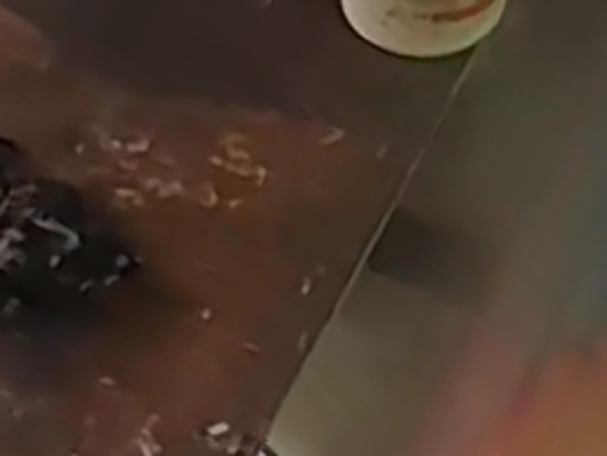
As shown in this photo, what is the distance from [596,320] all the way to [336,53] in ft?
0.836

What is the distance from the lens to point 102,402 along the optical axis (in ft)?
2.332

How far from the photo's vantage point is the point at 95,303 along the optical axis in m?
0.740

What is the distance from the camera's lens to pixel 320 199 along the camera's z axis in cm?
78.0

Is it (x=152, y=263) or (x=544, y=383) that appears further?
(x=152, y=263)

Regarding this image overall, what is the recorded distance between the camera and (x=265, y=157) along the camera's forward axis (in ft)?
2.635

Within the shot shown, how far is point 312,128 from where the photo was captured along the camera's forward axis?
2.669 feet

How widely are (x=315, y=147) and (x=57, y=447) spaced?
236mm

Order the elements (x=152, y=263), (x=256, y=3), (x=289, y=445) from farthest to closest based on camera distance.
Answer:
(x=289, y=445) > (x=256, y=3) > (x=152, y=263)

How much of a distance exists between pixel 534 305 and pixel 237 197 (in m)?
0.191

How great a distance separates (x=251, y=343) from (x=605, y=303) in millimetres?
197

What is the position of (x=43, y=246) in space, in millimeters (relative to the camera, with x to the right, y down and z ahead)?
(-142, 10, 740)

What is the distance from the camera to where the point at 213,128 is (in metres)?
0.821

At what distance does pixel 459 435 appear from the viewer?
2.171ft

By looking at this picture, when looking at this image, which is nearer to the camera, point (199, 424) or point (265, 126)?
point (199, 424)

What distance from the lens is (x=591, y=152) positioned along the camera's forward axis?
76.0cm

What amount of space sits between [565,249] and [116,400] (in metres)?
0.258

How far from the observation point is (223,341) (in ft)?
2.404

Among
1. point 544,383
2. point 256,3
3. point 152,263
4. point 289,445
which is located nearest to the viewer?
point 544,383

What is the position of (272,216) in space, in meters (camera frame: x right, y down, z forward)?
(-0.018, -0.007, 0.777)

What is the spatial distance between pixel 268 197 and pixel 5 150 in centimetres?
16.4

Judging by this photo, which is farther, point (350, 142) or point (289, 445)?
point (289, 445)

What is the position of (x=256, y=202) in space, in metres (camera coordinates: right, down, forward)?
(-0.028, -0.015, 0.784)
